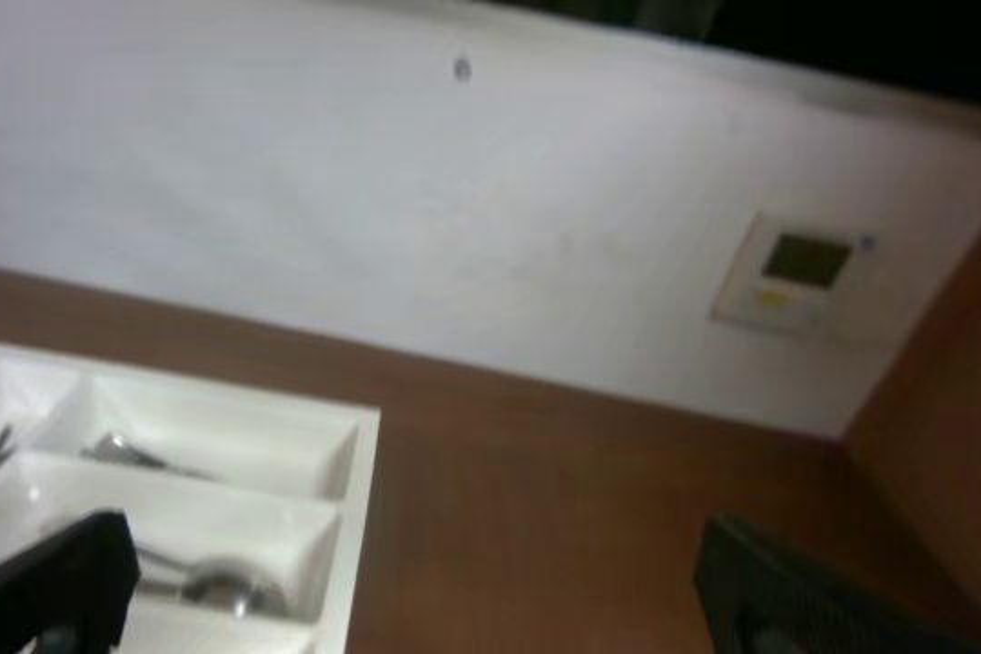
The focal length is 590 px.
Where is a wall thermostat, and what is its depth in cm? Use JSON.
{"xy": [796, 278], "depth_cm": 65.3}
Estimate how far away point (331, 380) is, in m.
0.660
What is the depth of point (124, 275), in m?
0.730
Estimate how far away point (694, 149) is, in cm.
60.6
